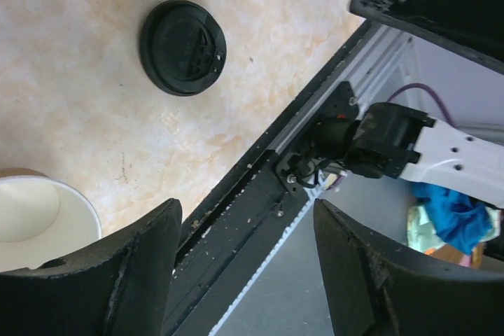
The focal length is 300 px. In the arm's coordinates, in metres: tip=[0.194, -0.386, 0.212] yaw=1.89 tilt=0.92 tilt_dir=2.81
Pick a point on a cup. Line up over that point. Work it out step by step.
Cup: pixel (22, 220)
Where the gripper would land: (124, 160)
Gap right in the image ≈ -0.087 m
Gap up in the image ≈ -0.044 m
Image right, in the arm's axes = (cos(yaw), sin(yaw)) = (cos(1.89), sin(1.89)) = (-0.314, 0.949)
Image up, in the arm's axes = (-sin(yaw), cos(yaw)) = (-0.949, -0.314)
Move = gap right × image right + gap up × image up = -0.087 × (-0.314, 0.949) + (-0.044) × (-0.949, -0.314) = (0.069, -0.069) m
New position = tip + move = (0.194, -0.386) + (0.069, -0.069) = (0.263, -0.455) m
Distance to move = √(0.069² + (-0.069)²) = 0.098 m
Lined up before the move (within 0.02 m)? 0.098 ≥ 0.02, so no
